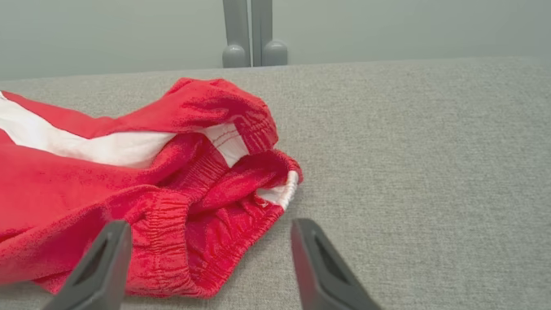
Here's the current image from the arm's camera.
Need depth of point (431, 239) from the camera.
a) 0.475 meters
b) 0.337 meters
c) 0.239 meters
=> c
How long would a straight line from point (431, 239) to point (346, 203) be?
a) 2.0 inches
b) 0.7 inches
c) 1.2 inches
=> a
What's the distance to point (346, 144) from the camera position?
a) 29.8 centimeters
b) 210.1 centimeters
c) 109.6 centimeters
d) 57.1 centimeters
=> a
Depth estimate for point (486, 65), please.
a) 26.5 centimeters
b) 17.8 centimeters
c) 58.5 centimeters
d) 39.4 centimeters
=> d
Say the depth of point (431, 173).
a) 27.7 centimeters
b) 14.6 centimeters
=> a
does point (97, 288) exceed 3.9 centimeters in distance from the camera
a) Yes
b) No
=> a
